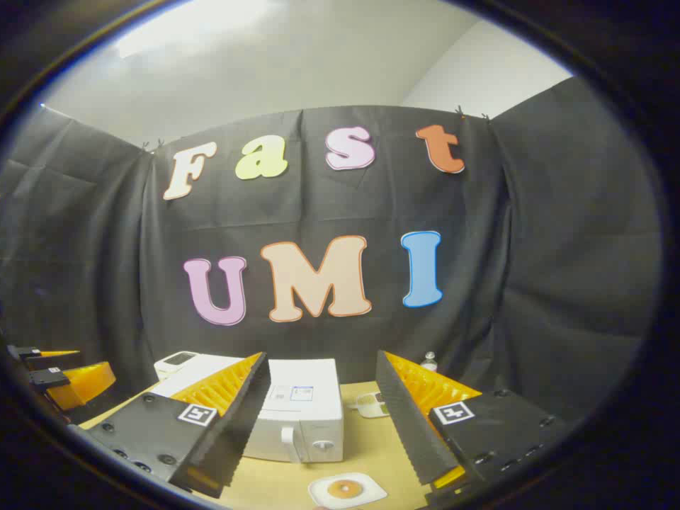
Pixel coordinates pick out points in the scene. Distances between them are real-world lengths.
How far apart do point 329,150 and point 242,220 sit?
43.1cm

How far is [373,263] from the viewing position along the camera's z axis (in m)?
0.754

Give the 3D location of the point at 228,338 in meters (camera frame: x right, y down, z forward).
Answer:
(-0.417, 0.356, 0.729)

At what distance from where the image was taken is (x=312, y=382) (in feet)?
1.420

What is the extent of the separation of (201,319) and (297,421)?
0.628 metres

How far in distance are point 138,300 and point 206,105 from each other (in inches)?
76.33

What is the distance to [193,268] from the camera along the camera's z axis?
2.367ft

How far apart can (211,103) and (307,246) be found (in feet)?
6.393

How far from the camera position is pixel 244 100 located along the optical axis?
142.3 centimetres

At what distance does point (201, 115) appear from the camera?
1.388 meters

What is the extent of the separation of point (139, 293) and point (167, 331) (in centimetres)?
22.0

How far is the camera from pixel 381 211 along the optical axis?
2.494 ft

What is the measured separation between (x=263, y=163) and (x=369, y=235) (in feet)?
1.616

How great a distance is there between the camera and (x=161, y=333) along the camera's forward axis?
0.683m

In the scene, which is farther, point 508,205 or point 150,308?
point 508,205

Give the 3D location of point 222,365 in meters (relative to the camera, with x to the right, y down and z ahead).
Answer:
(-0.313, 0.337, 0.484)

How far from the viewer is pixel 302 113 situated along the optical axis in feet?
2.488

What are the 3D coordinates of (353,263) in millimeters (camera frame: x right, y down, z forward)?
(44, 33, 748)

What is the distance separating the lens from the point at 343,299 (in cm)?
74.8
